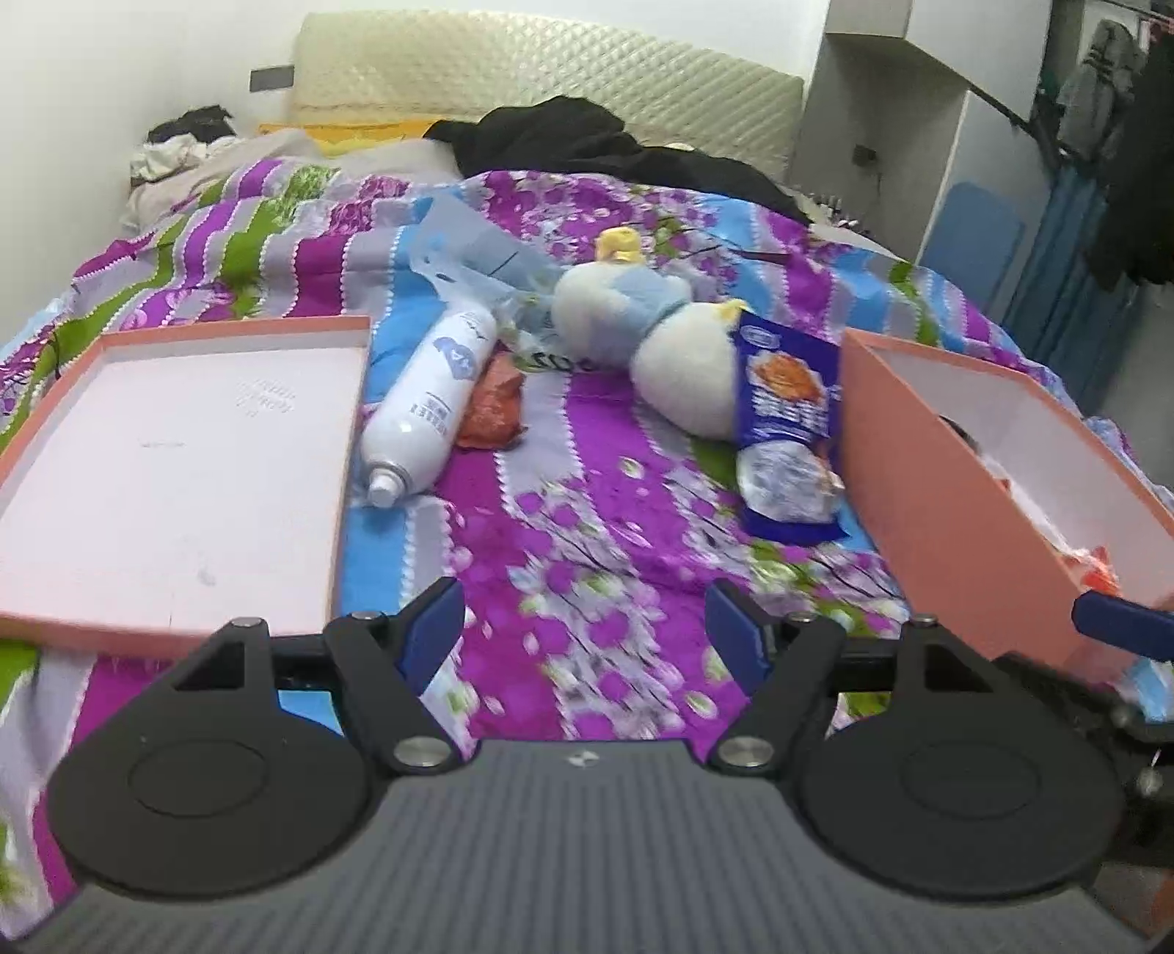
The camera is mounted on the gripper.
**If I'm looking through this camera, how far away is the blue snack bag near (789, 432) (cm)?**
39.9

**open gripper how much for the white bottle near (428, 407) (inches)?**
2.1

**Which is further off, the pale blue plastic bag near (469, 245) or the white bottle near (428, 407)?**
pale blue plastic bag

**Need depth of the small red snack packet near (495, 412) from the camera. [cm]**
41.0

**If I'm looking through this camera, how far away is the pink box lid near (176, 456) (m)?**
0.331

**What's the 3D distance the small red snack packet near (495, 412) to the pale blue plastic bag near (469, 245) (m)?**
0.208

